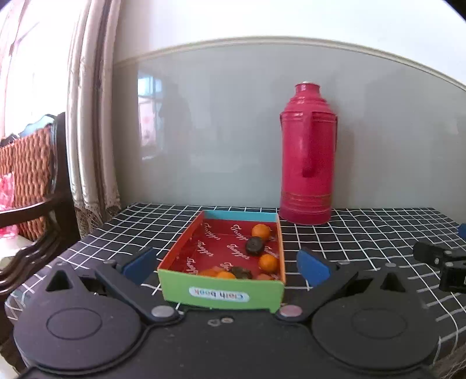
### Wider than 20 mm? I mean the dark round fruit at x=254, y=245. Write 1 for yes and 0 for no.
1

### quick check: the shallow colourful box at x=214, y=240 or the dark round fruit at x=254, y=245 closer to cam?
That's the dark round fruit.

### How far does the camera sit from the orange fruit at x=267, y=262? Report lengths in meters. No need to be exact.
Close to 0.35 m.

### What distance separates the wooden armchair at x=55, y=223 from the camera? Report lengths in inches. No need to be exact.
Depth: 26 in.

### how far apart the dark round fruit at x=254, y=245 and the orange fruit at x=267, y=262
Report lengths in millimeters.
Just about 62 mm.

